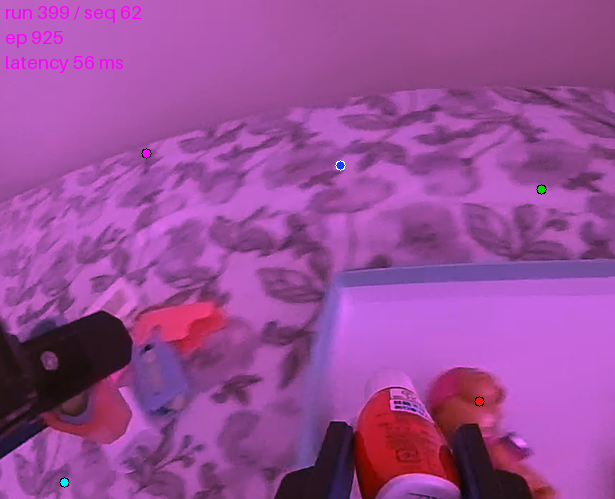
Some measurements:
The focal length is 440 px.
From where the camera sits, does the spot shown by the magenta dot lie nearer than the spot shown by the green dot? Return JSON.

{"answer": false}

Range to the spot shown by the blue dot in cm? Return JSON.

{"answer_cm": 38.5}

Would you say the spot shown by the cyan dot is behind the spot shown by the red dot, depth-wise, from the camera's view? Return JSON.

{"answer": true}

